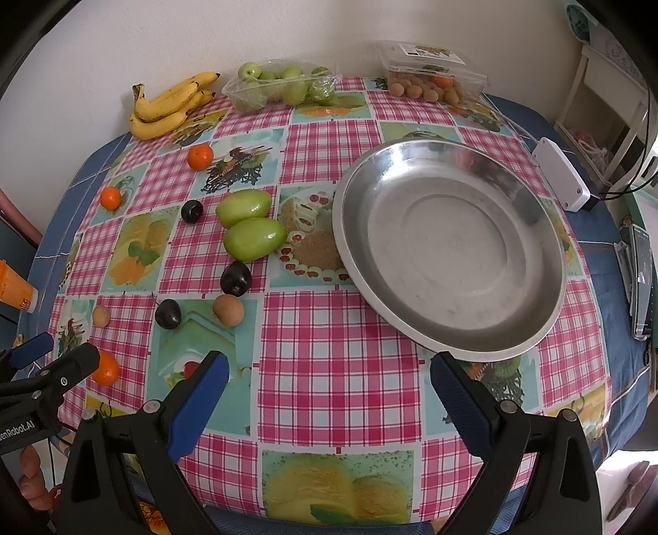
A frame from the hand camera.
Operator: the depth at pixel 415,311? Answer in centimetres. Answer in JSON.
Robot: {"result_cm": 19.3}
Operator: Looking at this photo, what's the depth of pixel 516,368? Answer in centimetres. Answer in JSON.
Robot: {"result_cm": 16.4}
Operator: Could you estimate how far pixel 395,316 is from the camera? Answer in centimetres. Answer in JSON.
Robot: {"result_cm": 16.1}
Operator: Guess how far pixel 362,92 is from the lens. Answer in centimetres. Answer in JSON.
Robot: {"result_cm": 34.7}
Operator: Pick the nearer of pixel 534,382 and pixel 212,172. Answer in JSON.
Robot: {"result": "pixel 534,382"}
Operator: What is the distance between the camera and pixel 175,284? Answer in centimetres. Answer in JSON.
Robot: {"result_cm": 22.2}
